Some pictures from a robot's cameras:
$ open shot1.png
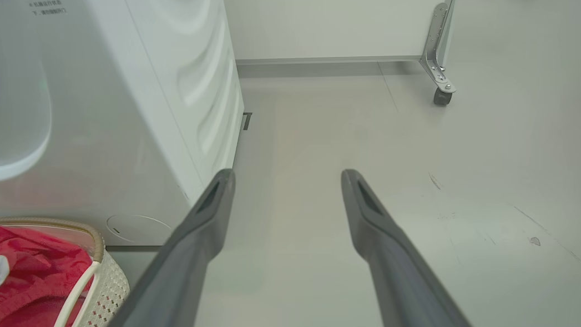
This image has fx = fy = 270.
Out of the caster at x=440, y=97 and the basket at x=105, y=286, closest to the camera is the basket.
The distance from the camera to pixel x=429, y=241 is 52.1 cm.
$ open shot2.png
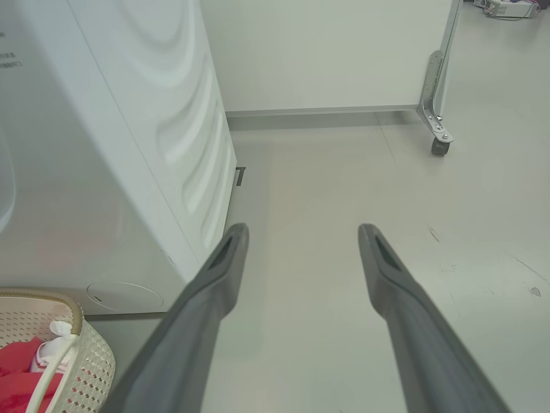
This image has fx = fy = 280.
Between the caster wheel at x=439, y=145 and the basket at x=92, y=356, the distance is 88.4 cm.
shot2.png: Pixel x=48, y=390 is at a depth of 32.1 cm.
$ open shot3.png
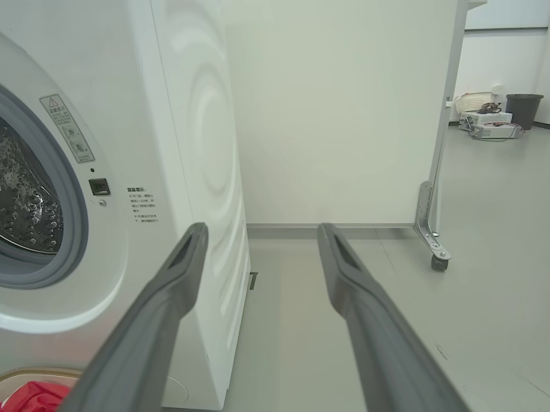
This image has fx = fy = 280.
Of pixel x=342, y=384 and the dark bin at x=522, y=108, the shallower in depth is pixel x=342, y=384.
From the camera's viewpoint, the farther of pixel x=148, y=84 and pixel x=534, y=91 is pixel x=534, y=91.
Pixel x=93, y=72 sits 25.6 cm from the camera.
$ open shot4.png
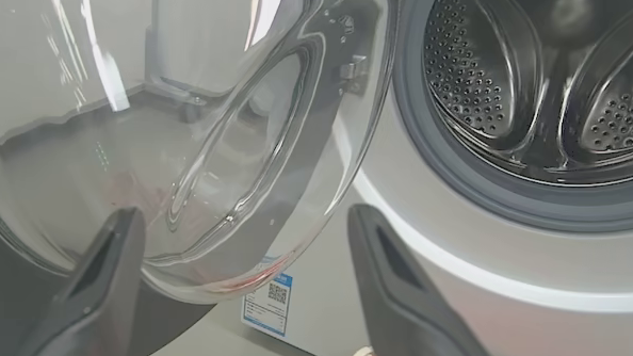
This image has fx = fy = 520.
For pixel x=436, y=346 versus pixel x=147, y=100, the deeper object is pixel x=147, y=100.
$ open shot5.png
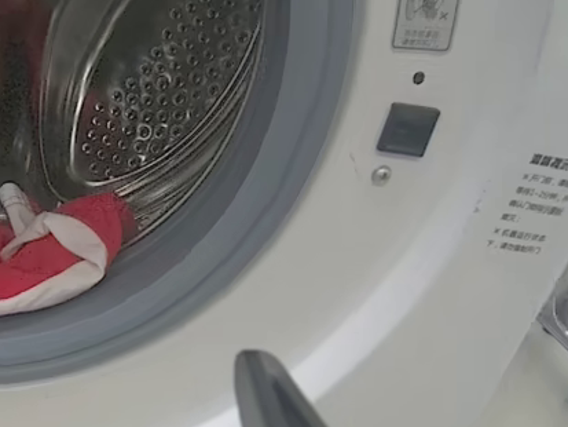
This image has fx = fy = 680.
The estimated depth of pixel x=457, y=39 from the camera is 29.3 cm.
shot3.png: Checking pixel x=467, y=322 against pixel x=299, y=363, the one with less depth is pixel x=299, y=363.
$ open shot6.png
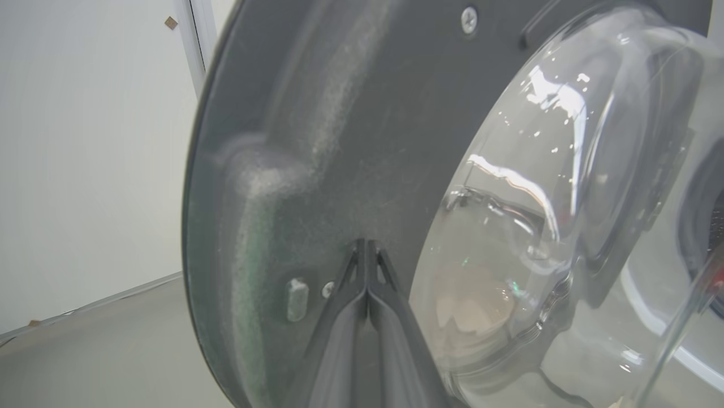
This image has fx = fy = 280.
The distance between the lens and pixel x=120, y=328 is 58.7 cm.
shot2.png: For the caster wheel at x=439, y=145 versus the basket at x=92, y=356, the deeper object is the caster wheel.
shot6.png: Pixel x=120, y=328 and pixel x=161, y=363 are 13.9 cm apart.
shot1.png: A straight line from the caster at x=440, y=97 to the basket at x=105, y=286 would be 88.8 cm long.
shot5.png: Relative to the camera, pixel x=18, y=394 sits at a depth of 32.3 cm.
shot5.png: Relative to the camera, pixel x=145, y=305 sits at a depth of 31.3 cm.
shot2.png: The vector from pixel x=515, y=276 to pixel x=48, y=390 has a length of 74.1 cm.
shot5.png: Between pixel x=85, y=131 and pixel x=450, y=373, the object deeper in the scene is pixel x=85, y=131.
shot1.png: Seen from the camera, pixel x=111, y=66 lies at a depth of 22.9 cm.
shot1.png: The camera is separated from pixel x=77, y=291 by 30.3 cm.
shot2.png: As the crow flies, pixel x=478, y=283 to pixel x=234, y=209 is 53.4 cm.
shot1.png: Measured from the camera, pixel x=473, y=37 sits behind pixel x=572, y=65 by 17.8 cm.
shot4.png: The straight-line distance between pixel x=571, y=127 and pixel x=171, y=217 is 68.4 cm.
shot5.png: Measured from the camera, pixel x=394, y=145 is 30.9 cm away.
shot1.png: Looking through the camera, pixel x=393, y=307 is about 6.4 cm away.
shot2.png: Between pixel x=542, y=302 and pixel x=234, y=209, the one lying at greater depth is pixel x=234, y=209.
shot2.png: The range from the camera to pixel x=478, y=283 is 49.8 cm.
